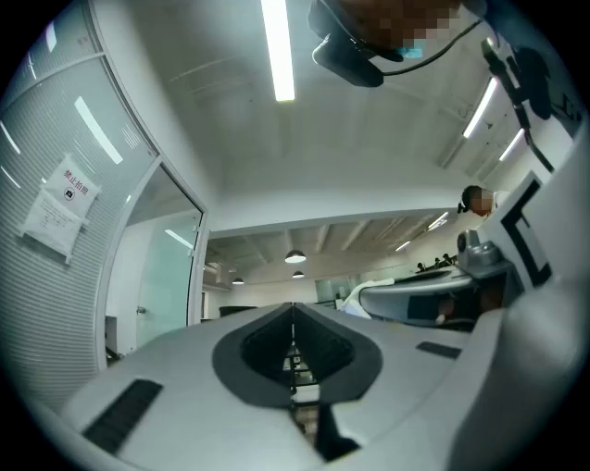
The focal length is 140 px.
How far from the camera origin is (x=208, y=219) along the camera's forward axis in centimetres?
174.8

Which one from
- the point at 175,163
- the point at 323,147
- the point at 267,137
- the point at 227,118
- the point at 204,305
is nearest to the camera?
the point at 175,163

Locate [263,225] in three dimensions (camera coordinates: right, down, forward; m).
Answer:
(-0.415, -0.134, 1.811)

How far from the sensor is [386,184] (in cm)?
207.8

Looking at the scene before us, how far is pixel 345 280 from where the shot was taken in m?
6.091

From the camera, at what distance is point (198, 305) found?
4.179 ft

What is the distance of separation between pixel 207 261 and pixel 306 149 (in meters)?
4.276

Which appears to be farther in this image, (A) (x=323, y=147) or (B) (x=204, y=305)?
(B) (x=204, y=305)

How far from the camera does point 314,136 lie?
2.206 meters

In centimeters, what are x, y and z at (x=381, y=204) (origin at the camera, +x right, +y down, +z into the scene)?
(130.4, -46.3, 189.6)

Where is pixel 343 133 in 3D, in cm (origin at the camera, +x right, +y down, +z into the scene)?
(88.9, -188.6, 216.8)

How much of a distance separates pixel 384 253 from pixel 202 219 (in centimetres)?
764.7

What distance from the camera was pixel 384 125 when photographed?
6.413 ft

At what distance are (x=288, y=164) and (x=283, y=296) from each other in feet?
17.900

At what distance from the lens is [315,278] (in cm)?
619.2

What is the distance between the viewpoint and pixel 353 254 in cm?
651.8

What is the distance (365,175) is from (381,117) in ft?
3.928

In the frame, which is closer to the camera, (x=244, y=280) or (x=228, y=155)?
(x=228, y=155)

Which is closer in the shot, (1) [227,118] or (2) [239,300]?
(1) [227,118]

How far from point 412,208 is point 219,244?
575.1cm

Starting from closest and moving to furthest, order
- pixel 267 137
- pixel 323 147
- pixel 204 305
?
pixel 267 137 < pixel 323 147 < pixel 204 305

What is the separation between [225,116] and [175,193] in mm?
1484

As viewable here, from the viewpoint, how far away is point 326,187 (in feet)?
6.876
